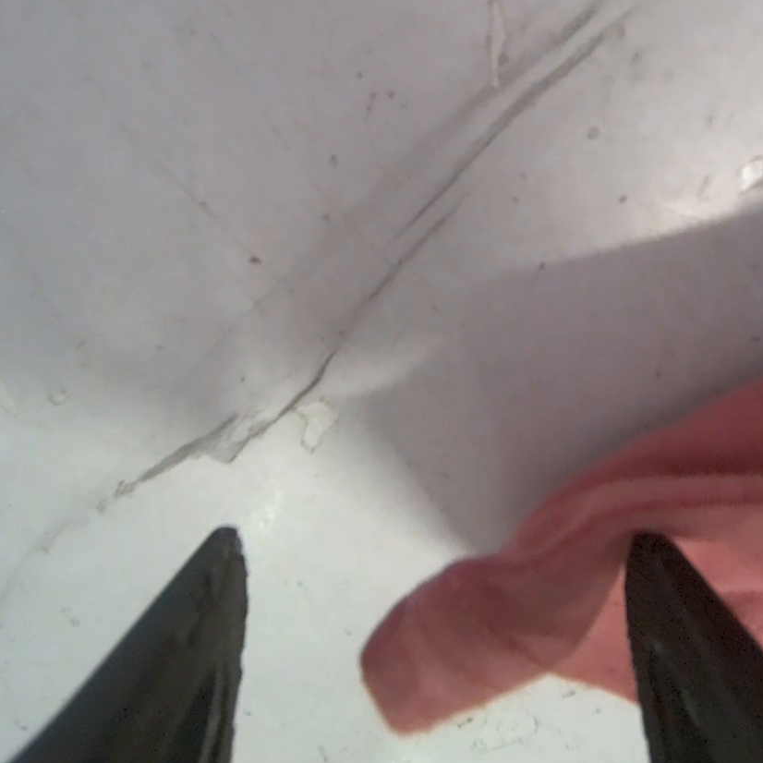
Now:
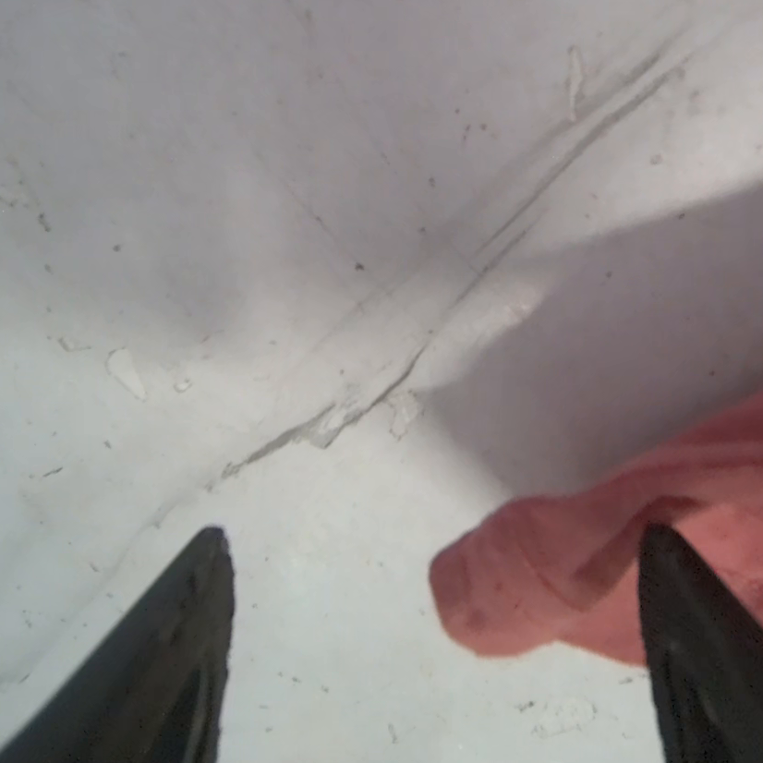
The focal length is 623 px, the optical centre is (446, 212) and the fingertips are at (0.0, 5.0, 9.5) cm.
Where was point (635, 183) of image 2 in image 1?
[569, 161]
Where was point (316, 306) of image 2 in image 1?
[207, 305]
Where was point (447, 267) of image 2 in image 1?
[356, 259]
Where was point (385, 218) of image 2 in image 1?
[281, 203]
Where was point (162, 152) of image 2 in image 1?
[6, 125]
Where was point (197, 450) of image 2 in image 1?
[82, 468]
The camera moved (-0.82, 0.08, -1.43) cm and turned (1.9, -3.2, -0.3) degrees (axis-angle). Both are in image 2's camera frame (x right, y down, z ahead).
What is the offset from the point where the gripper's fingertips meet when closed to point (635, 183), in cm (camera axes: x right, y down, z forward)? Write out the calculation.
Same point in image 1: (569, 161)
Lens distortion: small
Corrected for the turn = (569, 161) rotated by (-1.9, 3.2, 0.3) degrees = (606, 182)
Parallax in x = 606 − 635 = -29 px
Pixels from centre = 606 − 446 = 160 px
Depth = (focal length × move right − pixels from centre × move ahead) / parallax = (623 × (-0.82) − 160 × (-1.43)) / (-29) = (-510.86 − (-228.8)) / (-29) = -282.06 / (-29) = 9.7 cm
Right of the camera = (x − centre x) × depth / focal length = (635 − 446) × 9.7 / 623 = 2.9 cm
Down from the camera = (y − centre y) × depth / focal length = (183 − 212) × 9.7 / 623 = -0.5 cm
From the fingertips = (right, down, depth) − fingertips = (2.9, -0.5, 9.7) − (0.0, 5.0, 9.5) = (2.9, -5.5, 0.2) cm
Is that point where the fingertips would close? no
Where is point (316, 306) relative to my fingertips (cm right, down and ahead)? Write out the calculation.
Same point in image 1: (207, 305)
Lens distortion: small
Corrected for the turn = (207, 305) rotated by (-1.9, 3.2, 0.3) degrees = (244, 323)
Parallax in x = 244 − 316 = -72 px
Pixels from centre = 244 − 446 = -202 px
Depth = (focal length × move right − pixels from centre × move ahead) / parallax = (623 × (-0.82) − (-202) × (-1.43)) / (-72) = (-510.86 − 288.86) / (-72) = -799.72 / (-72) = 11.1 cm
Right of the camera = (x − centre x) × depth / focal length = (316 − 446) × 11.1 / 623 = -2.3 cm
Down from the camera = (y − centre y) × depth / focal length = (306 − 212) × 11.1 / 623 = 1.7 cm
From the fingertips = (right, down, depth) − fingertips = (-2.3, 1.7, 11.1) − (0.0, 5.0, 9.5) = (-2.3, -3.3, 1.6) cm
Is that point where the fingertips would close? no
